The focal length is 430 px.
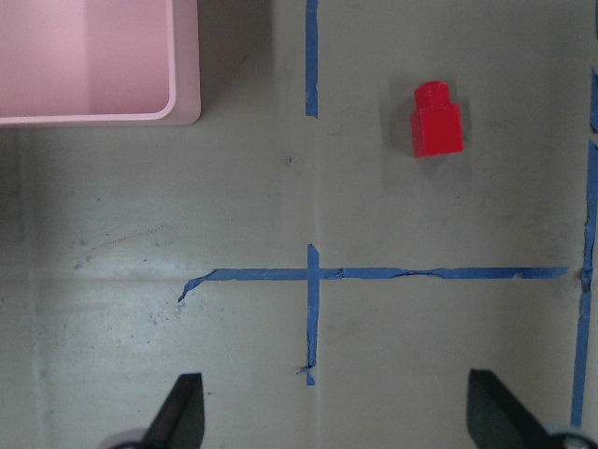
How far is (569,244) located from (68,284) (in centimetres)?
43.8

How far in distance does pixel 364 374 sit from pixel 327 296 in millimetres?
79

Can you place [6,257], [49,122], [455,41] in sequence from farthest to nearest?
[6,257], [455,41], [49,122]

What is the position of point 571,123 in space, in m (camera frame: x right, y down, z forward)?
(0.226, -0.084, 0.362)

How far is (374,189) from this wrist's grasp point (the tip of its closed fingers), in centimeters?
23.3

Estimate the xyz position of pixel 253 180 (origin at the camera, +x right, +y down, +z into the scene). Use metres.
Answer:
(-0.040, -0.038, 0.370)

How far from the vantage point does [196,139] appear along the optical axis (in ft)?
1.205

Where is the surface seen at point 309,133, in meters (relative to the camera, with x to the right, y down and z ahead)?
(0.007, -0.077, 0.365)

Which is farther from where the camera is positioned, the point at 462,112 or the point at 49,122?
the point at 462,112

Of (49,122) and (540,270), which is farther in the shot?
(540,270)

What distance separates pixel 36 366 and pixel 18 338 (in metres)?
0.030

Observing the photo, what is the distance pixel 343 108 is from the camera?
0.363m

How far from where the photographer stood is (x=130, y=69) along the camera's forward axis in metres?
0.360

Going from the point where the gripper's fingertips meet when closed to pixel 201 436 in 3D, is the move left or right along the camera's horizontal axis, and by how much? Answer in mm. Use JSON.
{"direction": "left", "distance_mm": 45}

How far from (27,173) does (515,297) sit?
1.430 ft

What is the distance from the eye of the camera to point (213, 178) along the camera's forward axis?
1.216ft

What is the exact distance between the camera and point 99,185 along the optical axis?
373 millimetres

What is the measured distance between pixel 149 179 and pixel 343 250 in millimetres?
177

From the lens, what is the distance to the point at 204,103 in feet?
1.193

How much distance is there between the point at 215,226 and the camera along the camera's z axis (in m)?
0.376

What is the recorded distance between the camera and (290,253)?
37.7 centimetres

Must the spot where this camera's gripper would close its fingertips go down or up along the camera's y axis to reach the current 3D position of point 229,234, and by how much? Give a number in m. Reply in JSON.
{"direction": "up", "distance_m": 0.049}

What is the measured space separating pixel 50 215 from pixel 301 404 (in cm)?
27.6

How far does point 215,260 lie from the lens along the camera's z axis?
37.9 centimetres

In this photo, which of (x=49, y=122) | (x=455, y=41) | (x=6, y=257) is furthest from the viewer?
(x=6, y=257)

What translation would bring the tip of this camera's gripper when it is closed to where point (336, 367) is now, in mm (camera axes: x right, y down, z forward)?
(20, 70, 228)
